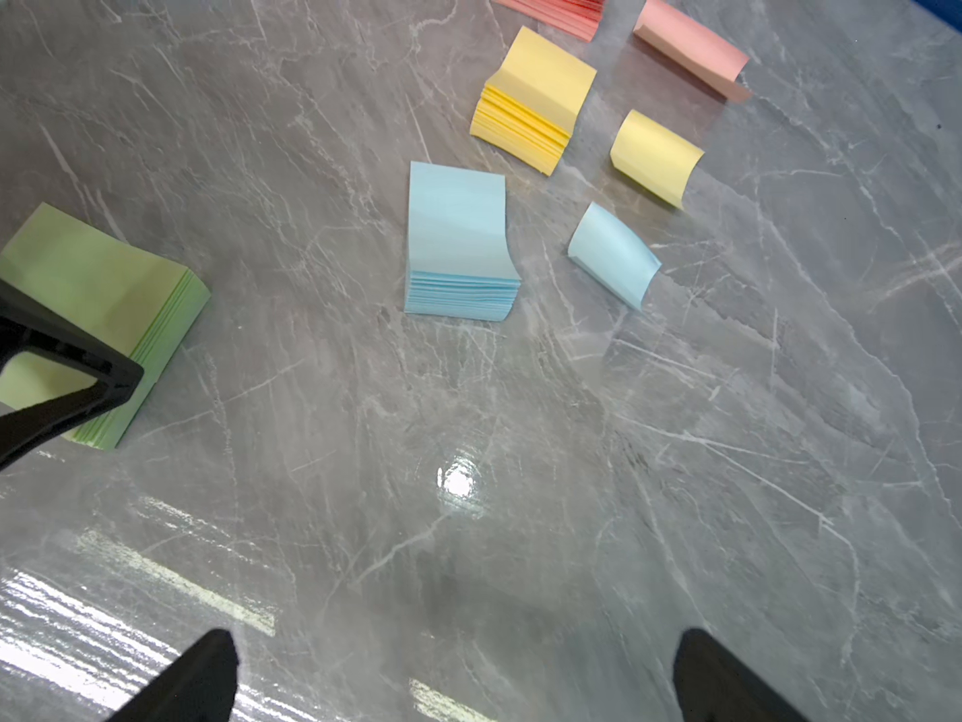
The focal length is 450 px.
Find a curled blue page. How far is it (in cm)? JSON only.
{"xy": [607, 248], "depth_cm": 25.3}
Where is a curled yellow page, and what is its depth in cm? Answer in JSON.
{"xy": [652, 153], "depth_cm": 27.7}
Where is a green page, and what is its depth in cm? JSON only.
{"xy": [95, 279], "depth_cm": 19.4}
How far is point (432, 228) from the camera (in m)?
0.232
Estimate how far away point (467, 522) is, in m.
0.216
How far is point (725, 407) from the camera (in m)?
0.256
